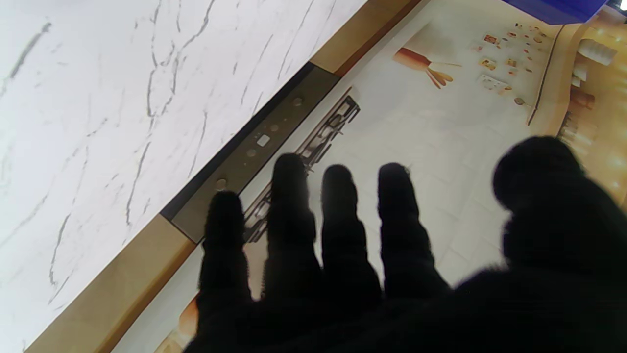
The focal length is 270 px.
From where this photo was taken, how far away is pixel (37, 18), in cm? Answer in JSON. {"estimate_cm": 14.8}
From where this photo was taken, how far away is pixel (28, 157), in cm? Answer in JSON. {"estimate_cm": 18.8}
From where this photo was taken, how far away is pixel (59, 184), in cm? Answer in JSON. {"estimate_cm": 22.4}
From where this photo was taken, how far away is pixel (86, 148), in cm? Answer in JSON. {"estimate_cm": 22.8}
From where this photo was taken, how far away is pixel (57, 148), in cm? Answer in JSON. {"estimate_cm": 20.4}
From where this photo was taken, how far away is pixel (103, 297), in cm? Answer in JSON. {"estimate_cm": 43.8}
